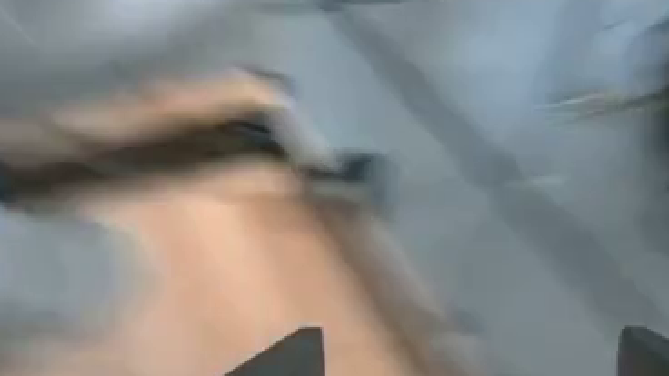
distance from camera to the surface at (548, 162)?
2280 mm
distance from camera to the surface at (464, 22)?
3148 mm
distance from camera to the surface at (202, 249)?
627 mm
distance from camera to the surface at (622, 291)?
1778 mm
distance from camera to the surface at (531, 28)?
3156 mm
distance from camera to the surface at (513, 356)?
1569 mm
